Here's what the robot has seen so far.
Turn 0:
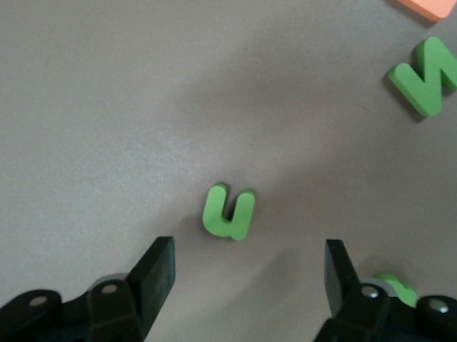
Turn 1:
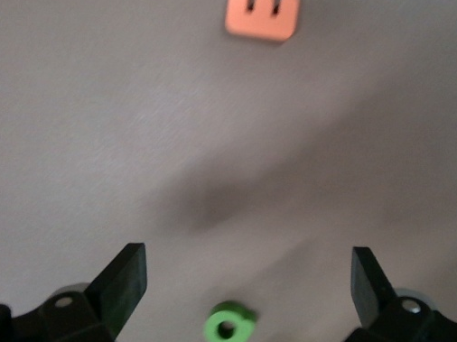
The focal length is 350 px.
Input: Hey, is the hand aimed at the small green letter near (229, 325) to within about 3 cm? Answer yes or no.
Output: no
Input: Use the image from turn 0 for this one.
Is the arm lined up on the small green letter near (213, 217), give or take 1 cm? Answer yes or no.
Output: no
